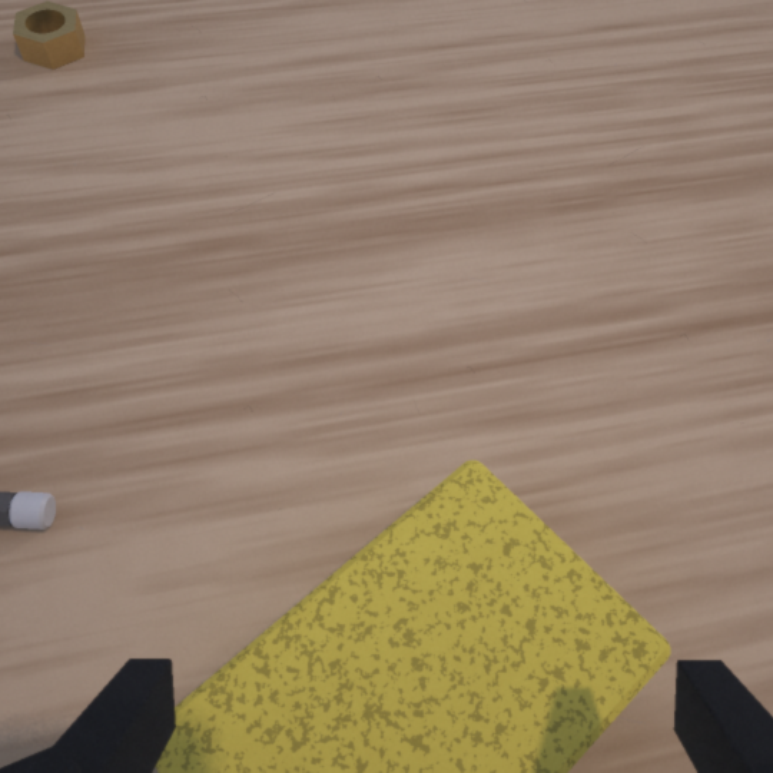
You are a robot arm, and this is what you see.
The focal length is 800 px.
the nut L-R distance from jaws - Left by 15.9 centimetres.
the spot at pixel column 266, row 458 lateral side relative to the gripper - Left.
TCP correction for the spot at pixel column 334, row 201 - Left by 3.5 centimetres; up by 10.3 centimetres.
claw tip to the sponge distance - 4.5 centimetres.
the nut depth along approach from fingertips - 21.9 centimetres.
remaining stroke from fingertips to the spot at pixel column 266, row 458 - 11.4 centimetres.
